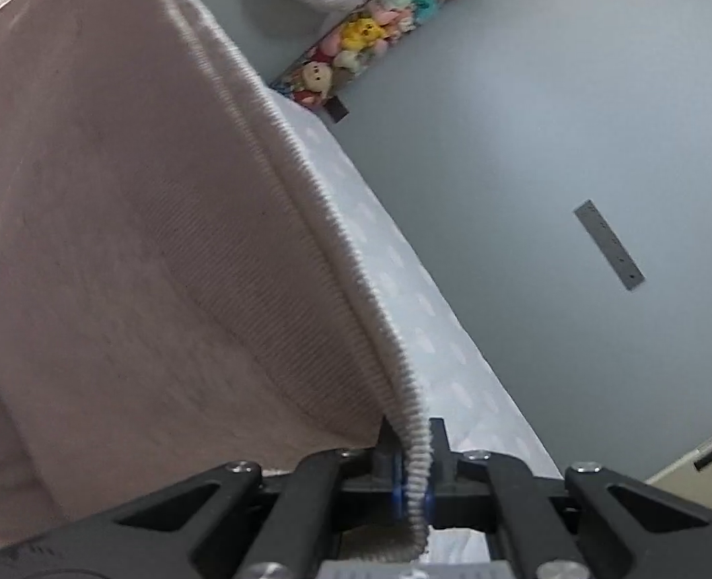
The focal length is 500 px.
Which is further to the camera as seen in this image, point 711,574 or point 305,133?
point 305,133

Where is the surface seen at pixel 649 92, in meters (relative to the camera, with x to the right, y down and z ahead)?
(1.283, -0.904, 1.850)

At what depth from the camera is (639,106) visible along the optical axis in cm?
187.5

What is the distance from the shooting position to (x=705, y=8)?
167.4 centimetres

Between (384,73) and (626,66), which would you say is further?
(384,73)

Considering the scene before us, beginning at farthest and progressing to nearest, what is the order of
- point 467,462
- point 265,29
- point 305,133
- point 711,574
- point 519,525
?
point 265,29, point 305,133, point 467,462, point 519,525, point 711,574

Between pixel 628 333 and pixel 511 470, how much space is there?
7.099ft

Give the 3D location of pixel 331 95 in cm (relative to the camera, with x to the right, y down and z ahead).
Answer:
(-14.4, -100.1, 248.1)

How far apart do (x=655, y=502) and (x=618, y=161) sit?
2.24 metres

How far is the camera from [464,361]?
1.28m

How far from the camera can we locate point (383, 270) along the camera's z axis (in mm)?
1203

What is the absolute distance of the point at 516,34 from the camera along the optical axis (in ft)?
6.88

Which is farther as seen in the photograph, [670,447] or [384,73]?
[384,73]

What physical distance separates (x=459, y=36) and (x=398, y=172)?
75.4 cm

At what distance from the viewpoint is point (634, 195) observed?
6.280 feet

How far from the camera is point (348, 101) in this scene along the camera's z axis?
249.0 centimetres

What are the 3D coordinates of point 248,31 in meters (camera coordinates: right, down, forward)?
(-0.516, -1.171, 2.052)

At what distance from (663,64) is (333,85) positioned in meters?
1.62

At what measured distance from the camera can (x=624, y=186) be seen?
1.93 meters

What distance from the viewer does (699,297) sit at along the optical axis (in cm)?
178.2

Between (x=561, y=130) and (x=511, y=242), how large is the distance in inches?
22.21

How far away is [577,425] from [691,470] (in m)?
0.57

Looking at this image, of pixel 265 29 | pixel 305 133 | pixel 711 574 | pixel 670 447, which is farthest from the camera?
pixel 265 29
